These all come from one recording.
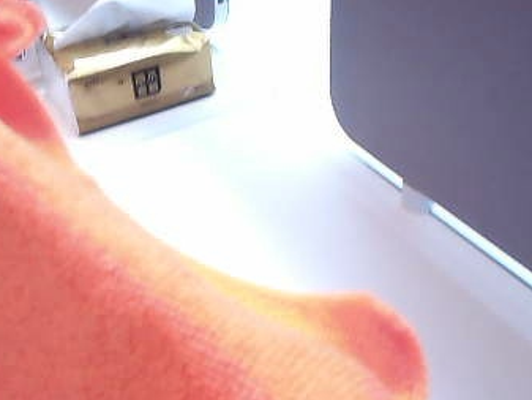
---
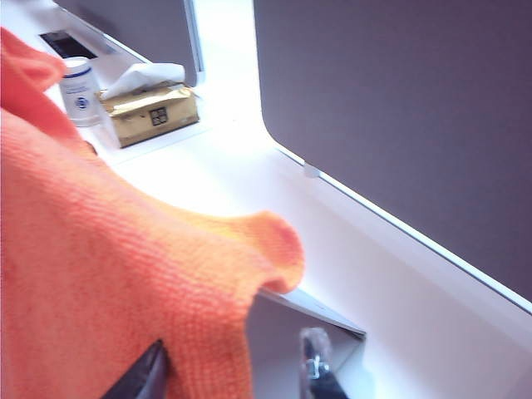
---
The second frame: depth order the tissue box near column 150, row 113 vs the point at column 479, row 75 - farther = The tissue box near column 150, row 113.
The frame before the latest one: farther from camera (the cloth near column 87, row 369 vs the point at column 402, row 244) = The point at column 402, row 244.
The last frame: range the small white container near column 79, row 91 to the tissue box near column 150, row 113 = 13.9 cm.
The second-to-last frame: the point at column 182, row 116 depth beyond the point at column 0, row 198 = 45.9 cm.
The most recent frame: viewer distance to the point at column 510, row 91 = 25.0 cm.
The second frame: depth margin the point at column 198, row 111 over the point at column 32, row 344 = 44.8 cm.
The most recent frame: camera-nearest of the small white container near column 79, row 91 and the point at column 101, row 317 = The point at column 101, row 317.
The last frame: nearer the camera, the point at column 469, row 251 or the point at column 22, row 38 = The point at column 469, row 251.
